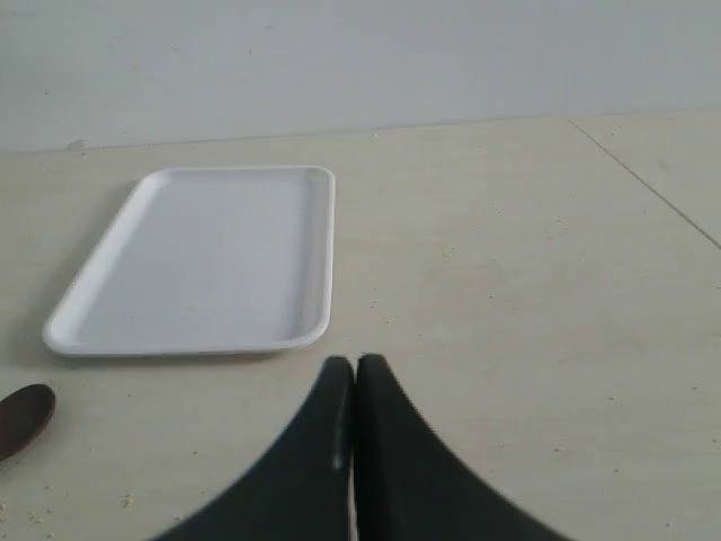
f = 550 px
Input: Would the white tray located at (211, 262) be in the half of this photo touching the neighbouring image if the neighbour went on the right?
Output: no
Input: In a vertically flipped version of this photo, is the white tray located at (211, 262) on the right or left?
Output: left
